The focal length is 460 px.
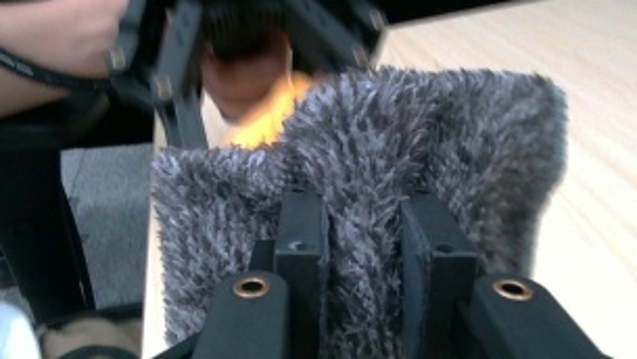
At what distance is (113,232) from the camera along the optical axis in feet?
4.311

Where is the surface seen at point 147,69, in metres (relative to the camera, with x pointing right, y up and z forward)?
(-0.064, 0.041, 0.169)

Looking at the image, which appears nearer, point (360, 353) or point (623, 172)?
point (360, 353)

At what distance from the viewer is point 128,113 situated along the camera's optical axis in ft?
4.234

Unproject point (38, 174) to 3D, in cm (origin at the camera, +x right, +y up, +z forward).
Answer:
(-25.4, 0.5, 40.5)

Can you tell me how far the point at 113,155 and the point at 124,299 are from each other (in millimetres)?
707

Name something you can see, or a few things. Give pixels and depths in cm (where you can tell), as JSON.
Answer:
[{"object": "orange plush", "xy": [272, 113]}, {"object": "grey fur", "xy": [370, 213], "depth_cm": 8.6}]

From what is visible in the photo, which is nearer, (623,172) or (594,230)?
(594,230)

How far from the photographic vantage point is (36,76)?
326mm

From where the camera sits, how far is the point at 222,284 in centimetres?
6.8

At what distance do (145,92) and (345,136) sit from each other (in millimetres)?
109

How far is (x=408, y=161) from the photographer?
0.089 metres

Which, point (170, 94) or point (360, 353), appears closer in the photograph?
point (360, 353)

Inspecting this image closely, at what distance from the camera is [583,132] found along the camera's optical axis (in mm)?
351

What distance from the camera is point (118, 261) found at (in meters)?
1.220

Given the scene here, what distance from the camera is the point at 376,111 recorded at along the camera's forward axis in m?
0.085

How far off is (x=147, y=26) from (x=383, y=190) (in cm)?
13.5

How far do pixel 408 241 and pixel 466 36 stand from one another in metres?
0.494
